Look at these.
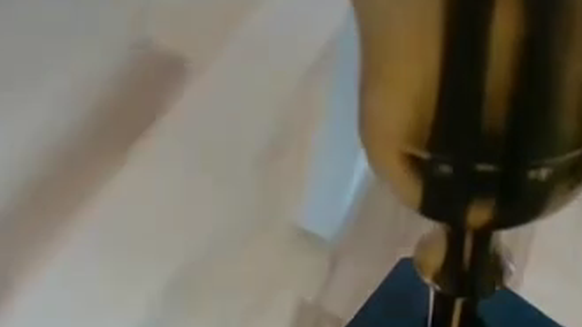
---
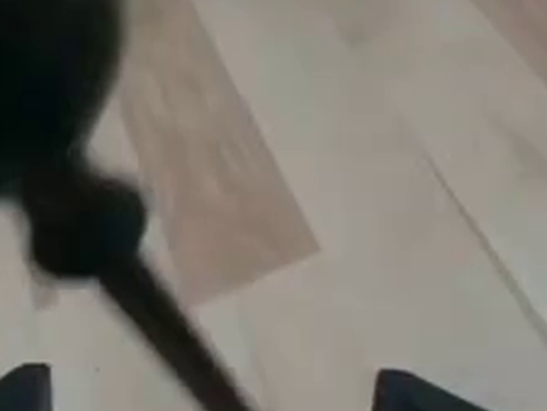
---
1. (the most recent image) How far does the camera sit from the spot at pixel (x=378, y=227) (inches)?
Roughly 10.1 in
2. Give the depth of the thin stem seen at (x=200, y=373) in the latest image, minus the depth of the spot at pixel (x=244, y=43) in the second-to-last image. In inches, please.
-8.6 in
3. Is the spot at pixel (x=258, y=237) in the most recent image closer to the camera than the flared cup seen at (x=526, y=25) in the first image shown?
No
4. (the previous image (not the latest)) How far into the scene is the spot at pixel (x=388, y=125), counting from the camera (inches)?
Roughly 2.7 in
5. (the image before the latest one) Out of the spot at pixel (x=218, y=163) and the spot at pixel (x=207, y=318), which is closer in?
The spot at pixel (x=207, y=318)
